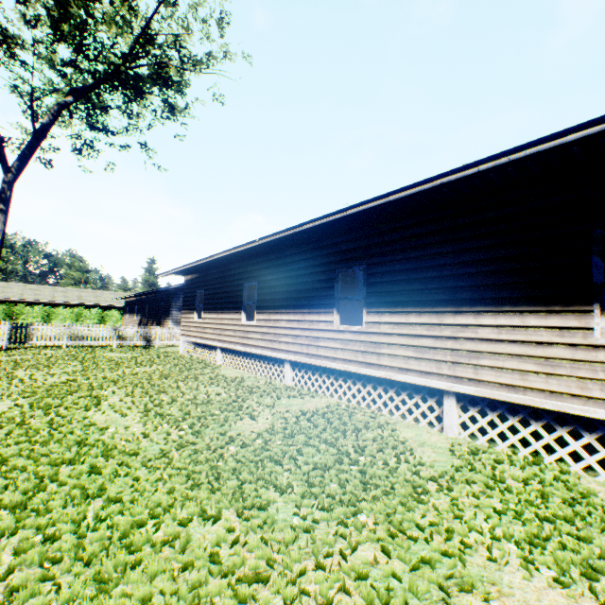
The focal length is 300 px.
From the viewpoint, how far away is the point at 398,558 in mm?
2598

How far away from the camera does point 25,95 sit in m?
18.8

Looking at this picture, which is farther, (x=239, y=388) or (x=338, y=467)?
(x=239, y=388)

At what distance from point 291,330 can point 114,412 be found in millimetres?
4950

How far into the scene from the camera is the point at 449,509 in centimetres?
330

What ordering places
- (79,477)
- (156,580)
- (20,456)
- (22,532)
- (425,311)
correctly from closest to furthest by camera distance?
(156,580)
(22,532)
(79,477)
(20,456)
(425,311)

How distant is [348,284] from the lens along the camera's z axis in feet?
36.9

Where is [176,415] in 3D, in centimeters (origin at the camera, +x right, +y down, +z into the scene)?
(-258, 231, 618)

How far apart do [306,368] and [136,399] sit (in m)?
4.41

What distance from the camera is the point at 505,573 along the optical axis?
8.20 feet

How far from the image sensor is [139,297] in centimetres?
3384

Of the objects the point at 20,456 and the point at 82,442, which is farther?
the point at 82,442

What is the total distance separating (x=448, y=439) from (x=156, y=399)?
635cm

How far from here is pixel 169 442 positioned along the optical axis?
4.76m

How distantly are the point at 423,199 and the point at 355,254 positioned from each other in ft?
7.41

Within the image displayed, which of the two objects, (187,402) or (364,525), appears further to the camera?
(187,402)

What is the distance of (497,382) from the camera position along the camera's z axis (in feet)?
16.5

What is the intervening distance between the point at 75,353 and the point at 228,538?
15.7 m

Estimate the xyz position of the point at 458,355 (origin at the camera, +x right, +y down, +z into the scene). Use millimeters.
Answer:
(2857, 981, 5559)

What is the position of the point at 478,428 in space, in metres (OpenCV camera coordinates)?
(3.53, 2.53, 6.05)

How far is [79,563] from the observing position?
2.32m

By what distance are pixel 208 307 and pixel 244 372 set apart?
4503mm

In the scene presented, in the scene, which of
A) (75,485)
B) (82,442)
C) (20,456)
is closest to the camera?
(75,485)
